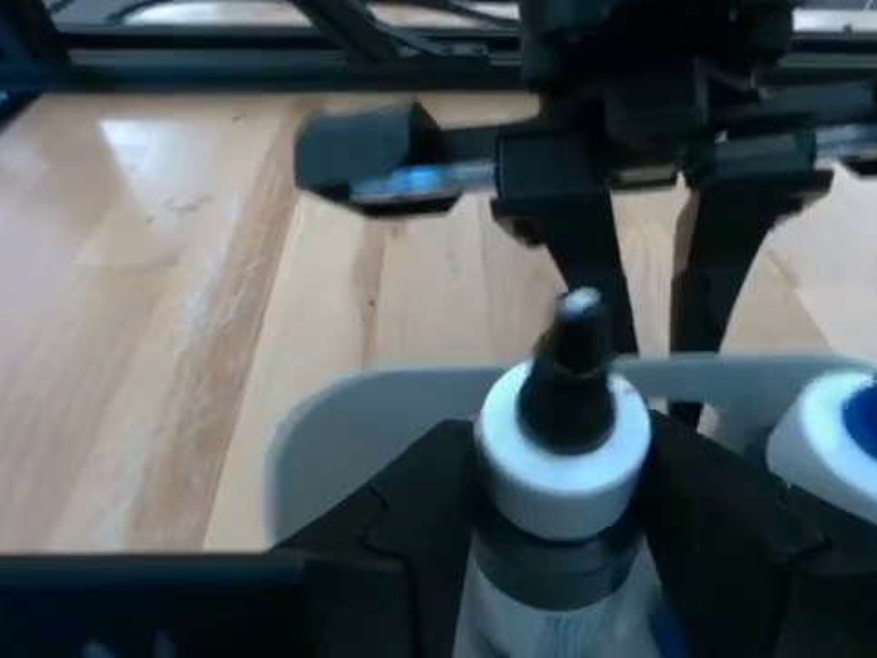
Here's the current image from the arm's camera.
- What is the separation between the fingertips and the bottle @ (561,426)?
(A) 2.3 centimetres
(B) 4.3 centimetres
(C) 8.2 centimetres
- A
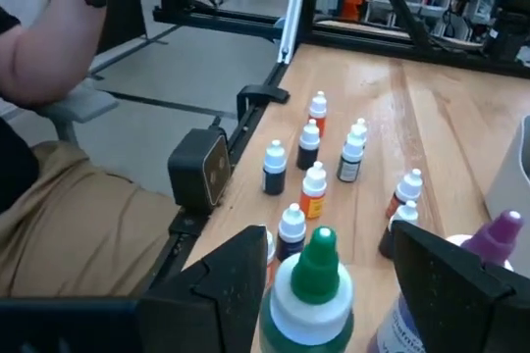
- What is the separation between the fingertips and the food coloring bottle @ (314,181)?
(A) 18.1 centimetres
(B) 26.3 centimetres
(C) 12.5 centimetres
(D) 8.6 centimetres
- C
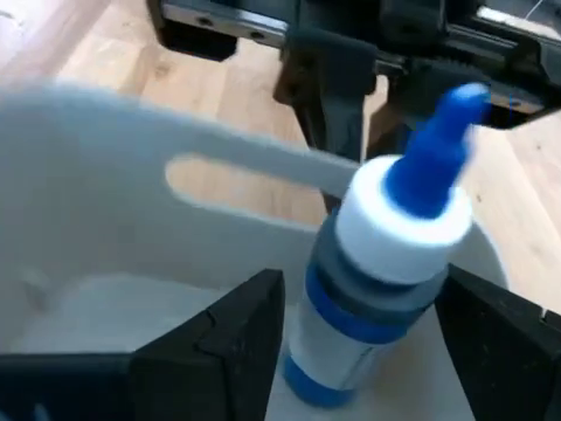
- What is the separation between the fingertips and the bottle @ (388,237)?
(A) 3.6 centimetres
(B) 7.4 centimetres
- A
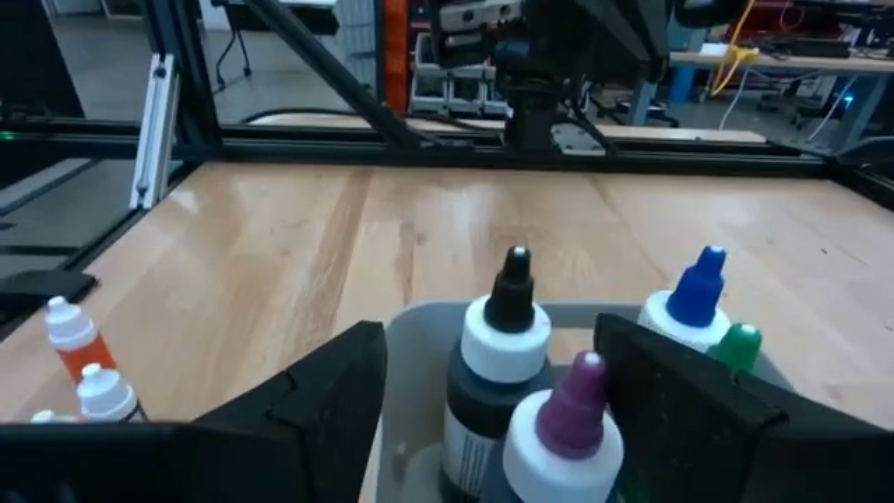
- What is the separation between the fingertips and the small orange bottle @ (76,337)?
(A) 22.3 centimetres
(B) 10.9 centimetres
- A
